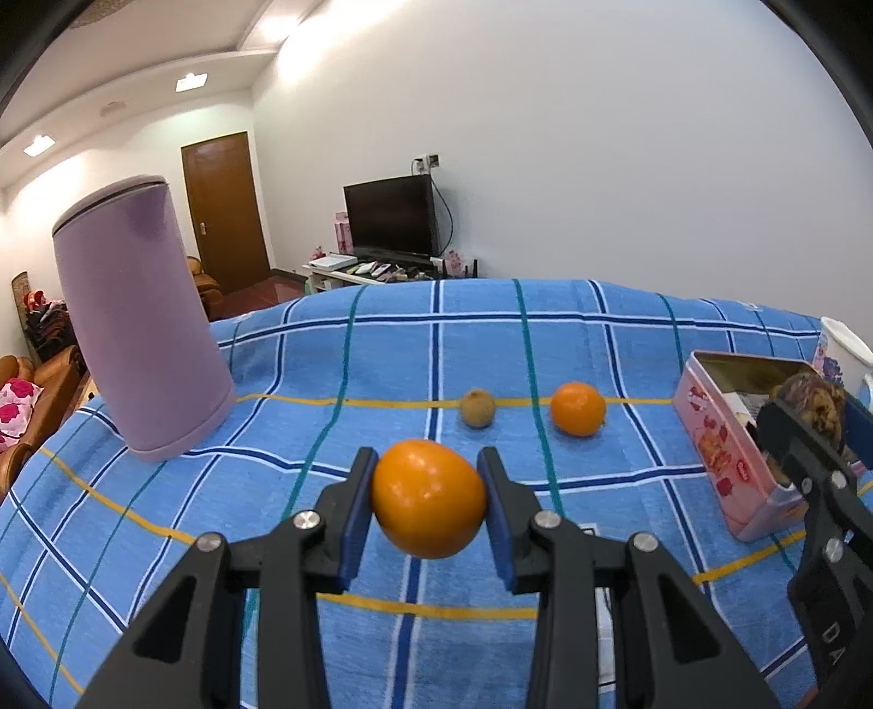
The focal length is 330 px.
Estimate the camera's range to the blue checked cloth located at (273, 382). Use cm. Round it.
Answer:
It's about 30 centimeters away.
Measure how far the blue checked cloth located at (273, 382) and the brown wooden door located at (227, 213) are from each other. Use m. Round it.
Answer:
Roughly 4.18 meters.
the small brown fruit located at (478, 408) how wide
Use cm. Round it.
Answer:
3 centimeters or so.
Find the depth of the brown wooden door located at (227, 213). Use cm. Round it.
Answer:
Looks like 320 centimeters.
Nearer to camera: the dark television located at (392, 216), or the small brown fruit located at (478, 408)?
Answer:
The small brown fruit is nearer.
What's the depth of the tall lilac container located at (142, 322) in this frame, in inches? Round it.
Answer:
Around 7 inches.
